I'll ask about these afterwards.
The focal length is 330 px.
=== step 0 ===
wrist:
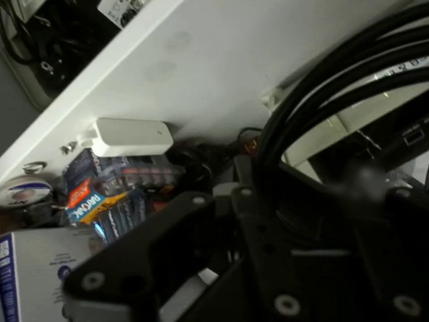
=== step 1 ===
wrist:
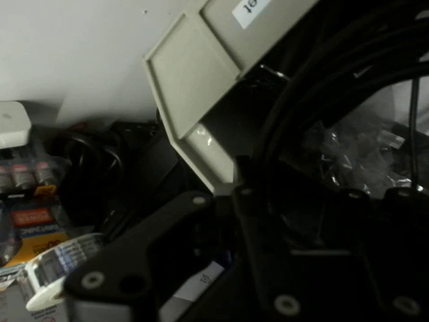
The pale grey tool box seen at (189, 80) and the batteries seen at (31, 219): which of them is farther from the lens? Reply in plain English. Looks like the batteries.
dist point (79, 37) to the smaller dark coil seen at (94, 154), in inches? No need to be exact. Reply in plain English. Somewhere around 4 inches.
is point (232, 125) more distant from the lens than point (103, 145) No.
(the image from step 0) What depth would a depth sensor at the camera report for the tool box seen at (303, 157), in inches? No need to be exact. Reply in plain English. The depth is 11 inches.
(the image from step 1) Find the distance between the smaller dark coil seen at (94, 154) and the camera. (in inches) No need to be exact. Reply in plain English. Its depth is about 10 inches.
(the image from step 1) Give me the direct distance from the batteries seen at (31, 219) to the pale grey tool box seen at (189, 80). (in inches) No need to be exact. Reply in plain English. Around 5 inches.
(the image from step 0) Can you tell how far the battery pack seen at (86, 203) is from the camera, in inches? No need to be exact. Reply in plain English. That's 10 inches.
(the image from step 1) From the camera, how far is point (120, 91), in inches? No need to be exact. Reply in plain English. Its depth is about 10 inches.
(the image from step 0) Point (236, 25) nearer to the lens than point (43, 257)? Yes.
